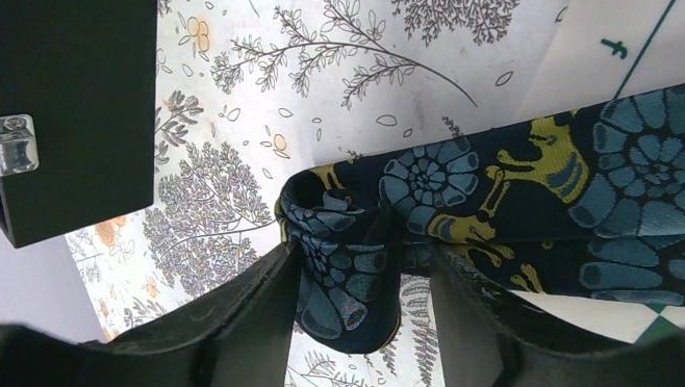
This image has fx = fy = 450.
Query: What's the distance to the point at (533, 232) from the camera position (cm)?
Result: 11.6 centimeters
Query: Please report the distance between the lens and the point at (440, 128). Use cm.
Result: 14.0 centimeters
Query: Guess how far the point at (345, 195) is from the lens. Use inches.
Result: 6.1 inches
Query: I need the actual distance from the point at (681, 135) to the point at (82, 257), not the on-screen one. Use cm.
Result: 47.8 centimeters
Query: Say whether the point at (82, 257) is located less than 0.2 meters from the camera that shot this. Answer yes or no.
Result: no
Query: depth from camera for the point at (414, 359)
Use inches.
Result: 7.0 inches
